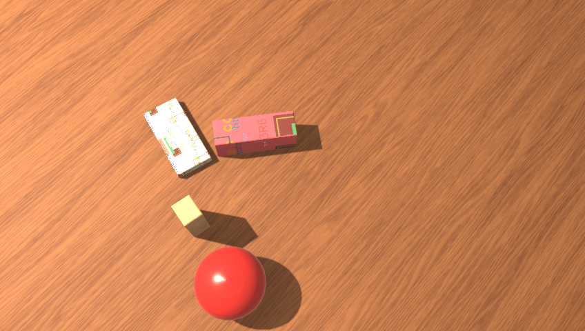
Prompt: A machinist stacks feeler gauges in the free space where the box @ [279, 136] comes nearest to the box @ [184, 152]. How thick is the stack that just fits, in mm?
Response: 8 millimeters

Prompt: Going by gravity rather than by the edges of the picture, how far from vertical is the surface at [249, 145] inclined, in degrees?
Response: 0°

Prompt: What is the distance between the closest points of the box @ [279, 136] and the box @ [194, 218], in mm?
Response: 61 millimeters

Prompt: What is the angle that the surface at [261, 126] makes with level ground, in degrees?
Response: 0°

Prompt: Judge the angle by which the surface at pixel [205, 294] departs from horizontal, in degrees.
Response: 43°

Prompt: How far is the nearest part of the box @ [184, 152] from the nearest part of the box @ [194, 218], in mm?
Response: 40 millimeters

